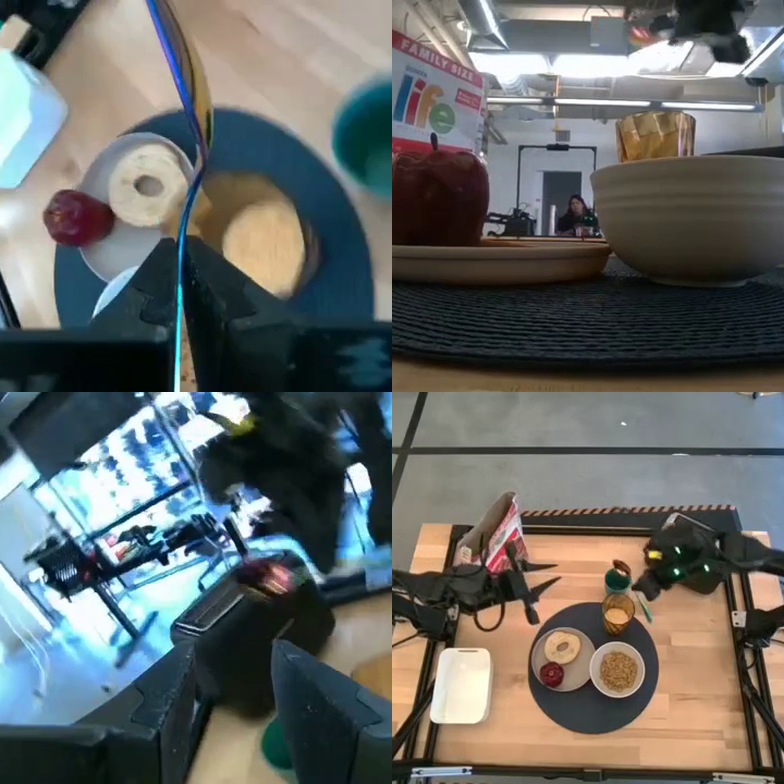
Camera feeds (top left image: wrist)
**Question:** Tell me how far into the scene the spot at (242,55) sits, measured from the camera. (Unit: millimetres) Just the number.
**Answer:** 408

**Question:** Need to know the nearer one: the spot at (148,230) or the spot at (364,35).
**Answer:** spot at (364,35)

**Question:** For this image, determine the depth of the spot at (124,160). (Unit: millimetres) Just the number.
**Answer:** 435

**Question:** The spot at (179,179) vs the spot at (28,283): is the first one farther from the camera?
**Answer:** no

